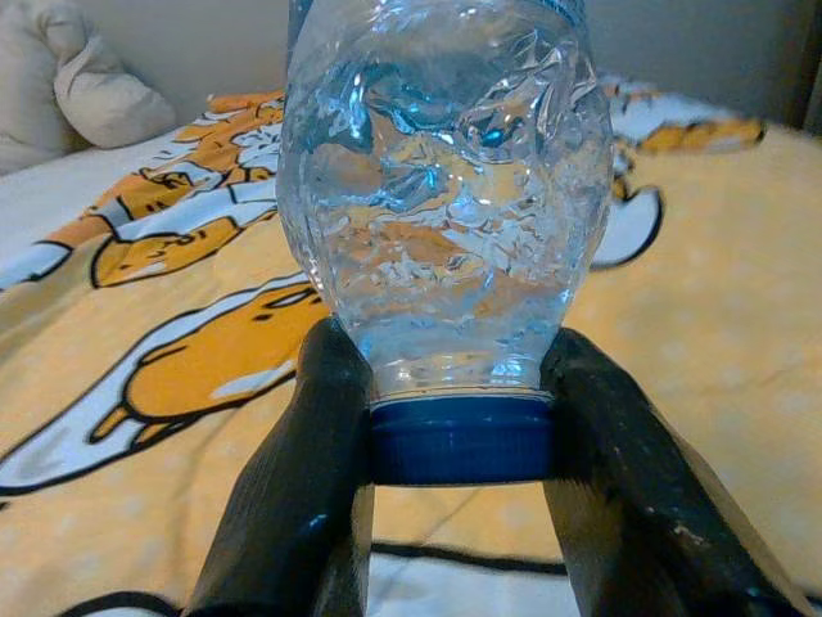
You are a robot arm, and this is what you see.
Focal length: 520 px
Q: will need to grip the blue cap located at x=461, y=438, how wide is it
Measure in millimetres.
A: 12 mm.
Q: Okay, and how long is the blue cap located at x=461, y=438? Measure in millimetres.
A: 26 mm.
